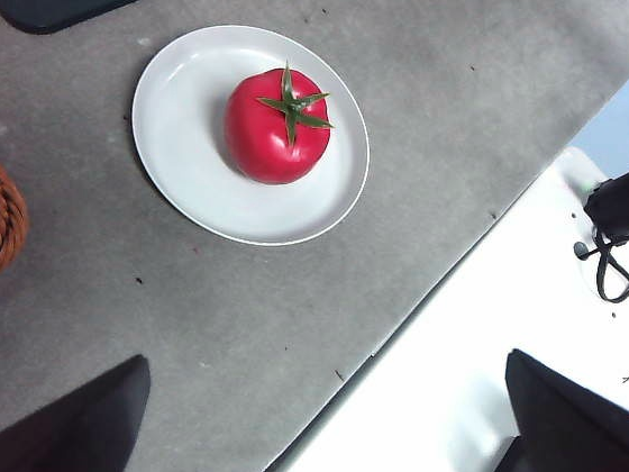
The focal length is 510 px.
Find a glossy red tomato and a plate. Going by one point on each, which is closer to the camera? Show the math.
Glossy red tomato: pixel (277, 125), depth ≈ 36.0 cm
Plate: pixel (190, 79), depth ≈ 40.2 cm
Compare the depths: 36.0 < 40.2
Answer: glossy red tomato
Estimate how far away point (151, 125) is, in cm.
37.6
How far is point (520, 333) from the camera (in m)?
0.457
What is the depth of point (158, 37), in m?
0.408
